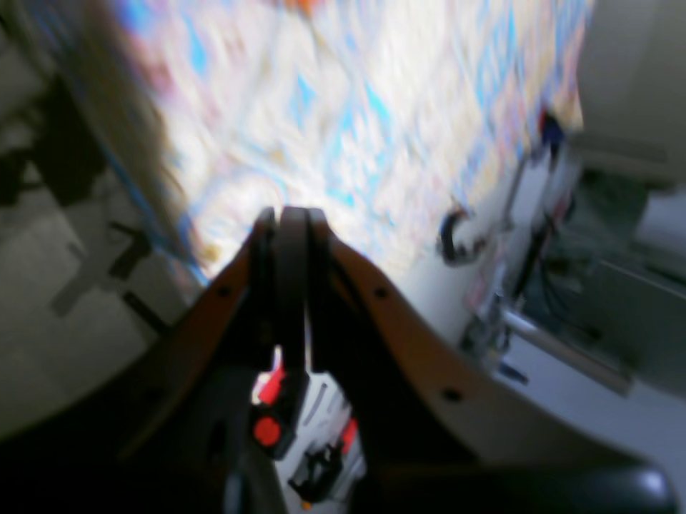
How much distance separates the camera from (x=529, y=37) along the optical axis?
0.51 metres

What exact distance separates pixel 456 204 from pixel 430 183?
134 mm

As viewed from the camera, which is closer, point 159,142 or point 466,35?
point 159,142

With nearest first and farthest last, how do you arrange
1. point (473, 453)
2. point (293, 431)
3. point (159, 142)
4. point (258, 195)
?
point (473, 453)
point (159, 142)
point (258, 195)
point (293, 431)

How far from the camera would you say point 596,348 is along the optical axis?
56.59 inches

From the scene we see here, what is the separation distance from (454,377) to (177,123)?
174mm

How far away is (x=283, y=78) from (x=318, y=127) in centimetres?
4.9

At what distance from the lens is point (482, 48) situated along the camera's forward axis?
423 millimetres

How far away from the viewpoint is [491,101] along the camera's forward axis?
0.51m

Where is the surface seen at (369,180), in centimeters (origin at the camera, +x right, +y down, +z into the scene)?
(2.2, -6.9, 35.6)

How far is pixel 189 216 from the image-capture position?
0.21 m

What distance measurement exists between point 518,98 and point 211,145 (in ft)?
1.72

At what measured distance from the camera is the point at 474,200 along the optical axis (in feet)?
2.15

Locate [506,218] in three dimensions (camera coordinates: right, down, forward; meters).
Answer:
(0.354, -0.084, 0.911)

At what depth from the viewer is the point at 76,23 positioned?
0.14 m

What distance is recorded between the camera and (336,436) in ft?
2.04

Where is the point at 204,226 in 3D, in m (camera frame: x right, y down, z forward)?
(-0.082, -0.018, 0.223)

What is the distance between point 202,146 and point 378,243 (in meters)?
0.26

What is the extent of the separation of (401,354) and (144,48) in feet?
0.54

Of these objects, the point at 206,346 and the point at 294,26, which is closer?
the point at 206,346

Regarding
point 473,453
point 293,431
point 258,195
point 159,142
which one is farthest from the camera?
point 293,431

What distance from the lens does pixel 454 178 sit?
1.751 feet

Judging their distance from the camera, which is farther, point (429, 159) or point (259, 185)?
point (429, 159)
